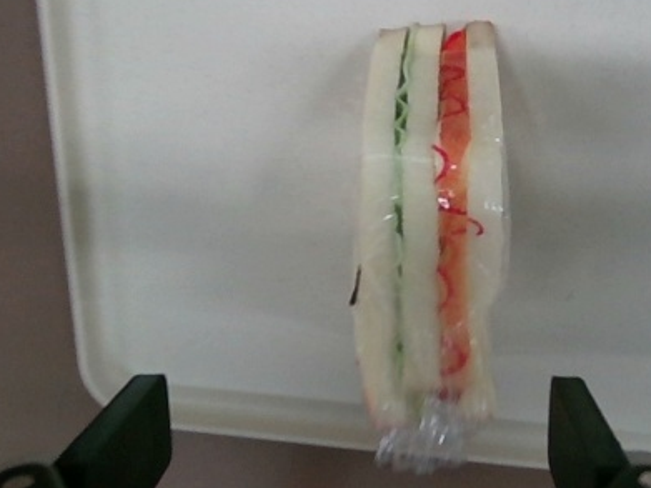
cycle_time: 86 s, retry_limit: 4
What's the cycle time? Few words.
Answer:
86 s
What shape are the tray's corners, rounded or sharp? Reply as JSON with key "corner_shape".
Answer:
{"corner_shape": "rounded"}
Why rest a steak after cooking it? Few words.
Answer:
So it keeps more of its juices
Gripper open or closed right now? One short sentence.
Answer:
The gripper is open.
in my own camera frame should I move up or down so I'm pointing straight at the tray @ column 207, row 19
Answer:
Up
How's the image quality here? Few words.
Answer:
Slightly soft, dim and a bit grainy
